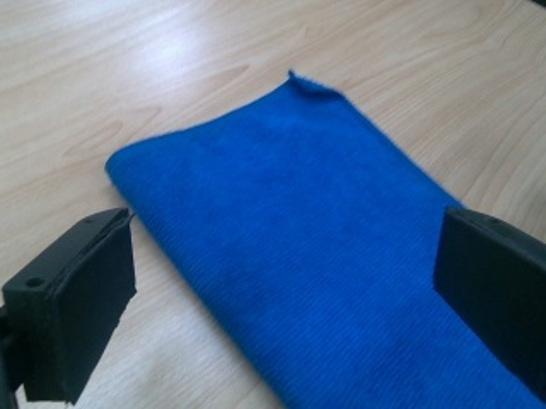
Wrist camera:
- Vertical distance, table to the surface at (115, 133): 0.0 inches
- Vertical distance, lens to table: 6.4 inches
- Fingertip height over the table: 2.5 inches
